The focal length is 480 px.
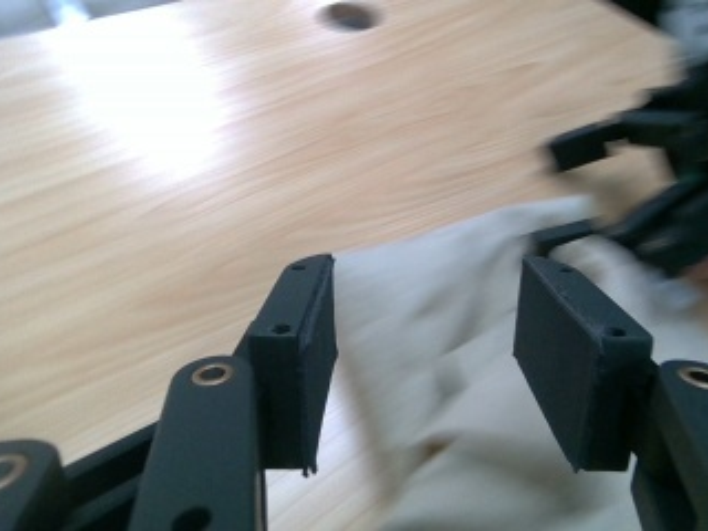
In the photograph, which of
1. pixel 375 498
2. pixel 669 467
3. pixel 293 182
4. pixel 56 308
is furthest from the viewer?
pixel 293 182

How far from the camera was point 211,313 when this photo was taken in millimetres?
236

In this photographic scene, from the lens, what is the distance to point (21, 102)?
320mm

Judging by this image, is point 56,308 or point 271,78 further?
point 271,78

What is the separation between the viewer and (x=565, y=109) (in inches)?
13.83

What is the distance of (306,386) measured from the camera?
0.077 m

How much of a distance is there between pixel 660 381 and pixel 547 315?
1.03 inches

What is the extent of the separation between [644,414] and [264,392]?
5.8cm

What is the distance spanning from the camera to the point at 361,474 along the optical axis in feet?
0.643

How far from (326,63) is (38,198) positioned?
0.697 ft

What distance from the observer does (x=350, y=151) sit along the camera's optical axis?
30.9 centimetres

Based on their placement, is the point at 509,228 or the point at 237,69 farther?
the point at 237,69

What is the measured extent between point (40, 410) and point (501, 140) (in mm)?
298

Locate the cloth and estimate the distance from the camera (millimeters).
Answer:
(450, 366), 220 millimeters

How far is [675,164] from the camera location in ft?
0.807

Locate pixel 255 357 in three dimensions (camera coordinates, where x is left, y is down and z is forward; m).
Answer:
(0.015, 0.014, 0.075)

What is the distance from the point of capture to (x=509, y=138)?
326mm

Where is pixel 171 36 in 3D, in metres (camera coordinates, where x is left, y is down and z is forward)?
(0.139, -0.175, 0.375)
